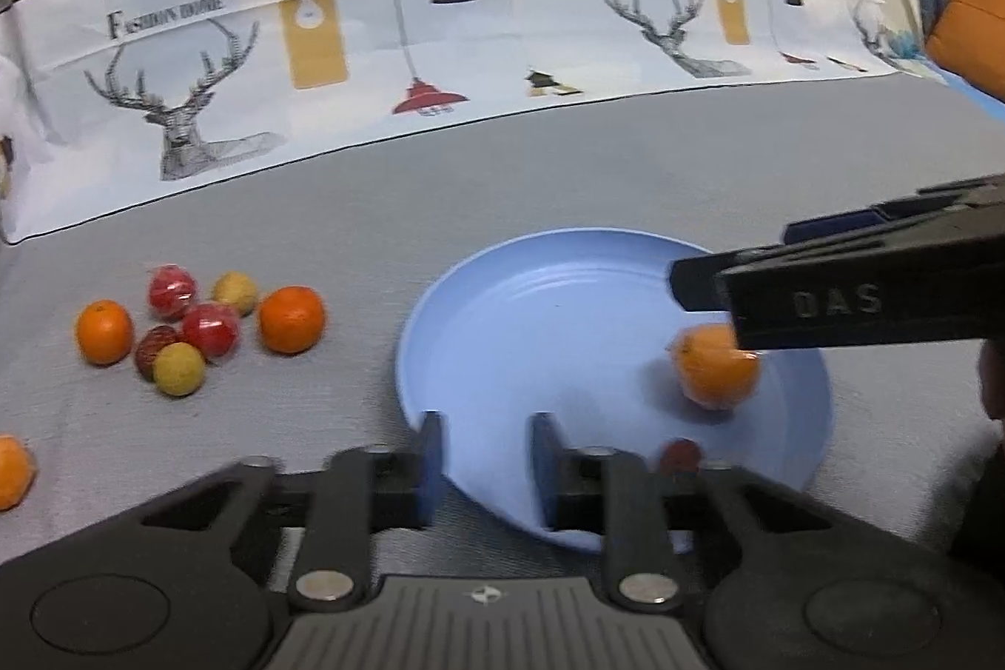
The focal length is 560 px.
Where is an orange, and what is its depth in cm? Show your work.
Location: (290, 316)
Endpoints: (286, 286), (298, 353)
Size in pixels = √((298 - 286)² + (353 - 286)²) = 68 px
Physical size ≈ 3.5 cm
Depth = focal length · physical size / size in pixels = 560 · 3.5 / 68 = 28.8 cm
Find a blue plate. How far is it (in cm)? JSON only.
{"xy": [565, 323], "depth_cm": 28.3}
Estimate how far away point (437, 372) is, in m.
0.247
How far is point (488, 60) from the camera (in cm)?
58.2
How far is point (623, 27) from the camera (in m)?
0.645
